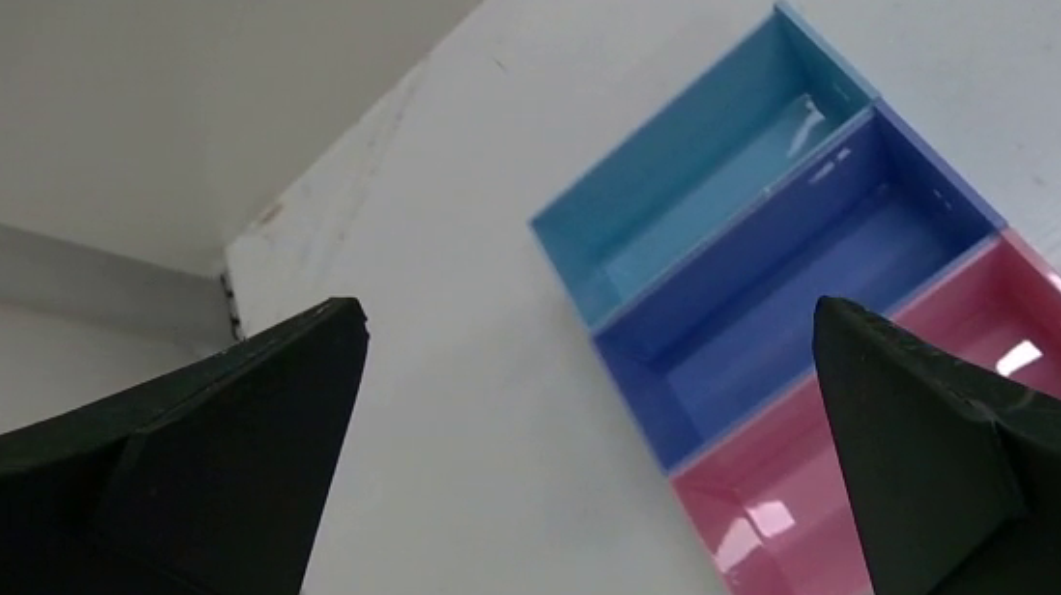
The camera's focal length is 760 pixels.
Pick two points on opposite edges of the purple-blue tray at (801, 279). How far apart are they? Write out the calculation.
Physical span ≈ 16.7 cm
Edges: (624, 398), (944, 162)
Span in the image = √((944 − 624)² + (398 − 162)²) = 398 px
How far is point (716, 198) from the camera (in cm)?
41.8
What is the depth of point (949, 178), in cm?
28.9
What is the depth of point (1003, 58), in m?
0.366
